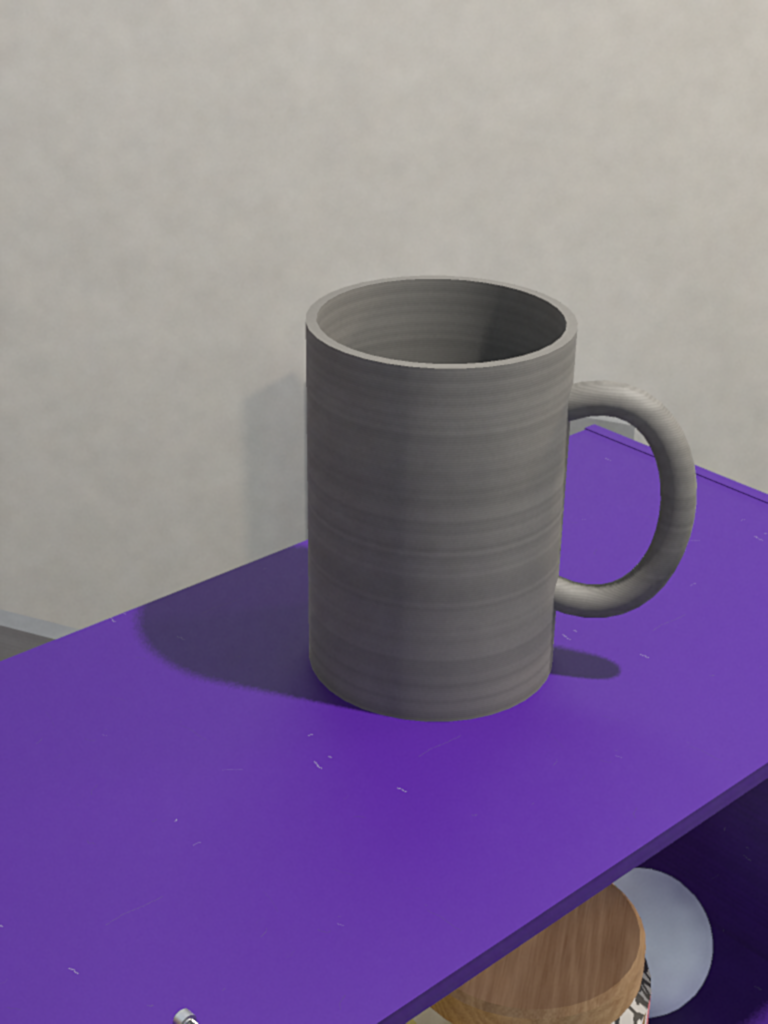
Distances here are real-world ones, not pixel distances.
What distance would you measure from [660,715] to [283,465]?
2239 mm

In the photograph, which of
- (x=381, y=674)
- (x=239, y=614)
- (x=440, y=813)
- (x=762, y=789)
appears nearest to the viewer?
(x=440, y=813)

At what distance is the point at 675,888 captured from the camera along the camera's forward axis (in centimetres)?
58.9

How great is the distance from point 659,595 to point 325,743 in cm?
13.6

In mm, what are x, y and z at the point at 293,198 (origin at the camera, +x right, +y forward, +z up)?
(-146, 2445, 505)

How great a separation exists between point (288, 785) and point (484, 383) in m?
0.119

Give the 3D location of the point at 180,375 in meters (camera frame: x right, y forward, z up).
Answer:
(-0.341, 2.549, 0.229)

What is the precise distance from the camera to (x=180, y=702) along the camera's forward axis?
439 millimetres

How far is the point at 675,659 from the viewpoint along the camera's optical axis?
0.463 m

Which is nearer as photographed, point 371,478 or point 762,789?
point 371,478

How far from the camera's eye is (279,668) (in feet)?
1.495

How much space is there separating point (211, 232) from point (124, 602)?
27.51 inches

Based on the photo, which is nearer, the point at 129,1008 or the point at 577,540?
the point at 129,1008

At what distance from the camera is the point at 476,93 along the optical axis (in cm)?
241.7

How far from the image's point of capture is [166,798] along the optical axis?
399 mm

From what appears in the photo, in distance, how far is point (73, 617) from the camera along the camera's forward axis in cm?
272.2

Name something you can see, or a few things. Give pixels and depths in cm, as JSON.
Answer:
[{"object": "mug", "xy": [457, 493], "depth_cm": 39.9}]

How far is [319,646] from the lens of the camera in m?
0.445
